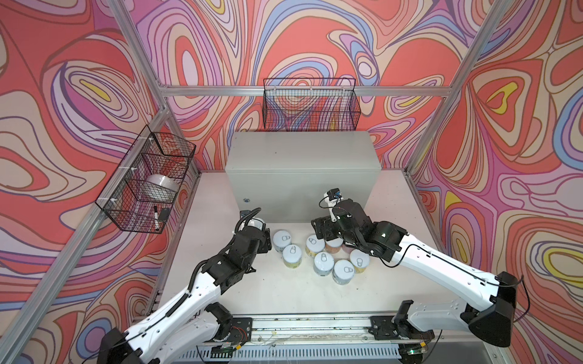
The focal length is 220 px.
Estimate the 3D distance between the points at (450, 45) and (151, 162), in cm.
116.4
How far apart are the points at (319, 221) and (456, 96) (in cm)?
81.5
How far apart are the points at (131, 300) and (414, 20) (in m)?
1.369
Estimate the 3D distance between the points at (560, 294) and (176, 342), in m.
0.953
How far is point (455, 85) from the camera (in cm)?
90.1
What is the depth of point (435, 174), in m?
1.064
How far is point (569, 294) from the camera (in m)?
0.545
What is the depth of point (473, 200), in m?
0.832
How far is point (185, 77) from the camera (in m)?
0.891
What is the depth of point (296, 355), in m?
0.710
